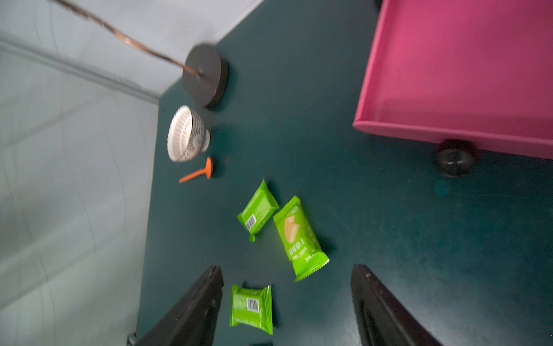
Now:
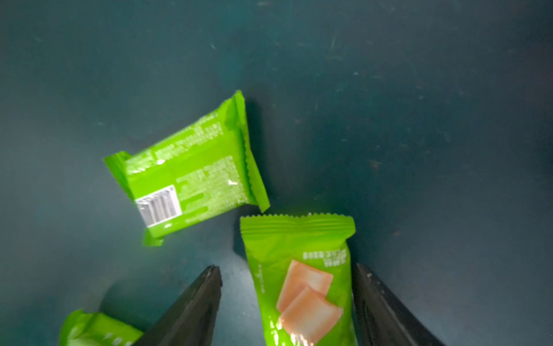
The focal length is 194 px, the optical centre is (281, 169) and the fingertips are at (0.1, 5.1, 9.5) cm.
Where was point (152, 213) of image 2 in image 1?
[250, 226]
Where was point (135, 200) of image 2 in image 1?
[245, 224]
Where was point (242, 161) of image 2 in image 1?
[266, 195]
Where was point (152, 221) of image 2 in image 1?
[250, 228]
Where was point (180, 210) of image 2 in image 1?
[256, 221]
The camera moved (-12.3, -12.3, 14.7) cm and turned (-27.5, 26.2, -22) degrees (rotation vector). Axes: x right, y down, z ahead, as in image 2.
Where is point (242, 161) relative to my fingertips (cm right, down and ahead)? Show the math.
Match in image 1: (266, 195)
Lens distortion: small
Without the rotation = (266, 195) rotated by (27.5, -26.2, 22) degrees = (172, 65)
Shift in y = 65 - 161 = -96 px
Pixels from centre = 65 - 169 = -104 px
Depth = (focal length * move down - pixels from centre * move ahead) / shift = (194 * (-12.3) - (-104) * 14.7) / (-96) = (-2386.2 - (-1528.8)) / (-96) = -857.4 / (-96) = 8.9 cm
Right of the camera = (x - centre x) * depth / focal length = (242 - 281) * 8.9 / 194 = -1.8 cm
Down from the camera = (y - centre y) * depth / focal length = (161 - 169) * 8.9 / 194 = -0.4 cm
From the fingertips = (right, down, depth) - fingertips = (-1.8, -0.4, 8.9) - (0.1, 5.1, 9.5) = (-1.9, -5.5, -0.6) cm
Would closing now pinch that exact spot? no
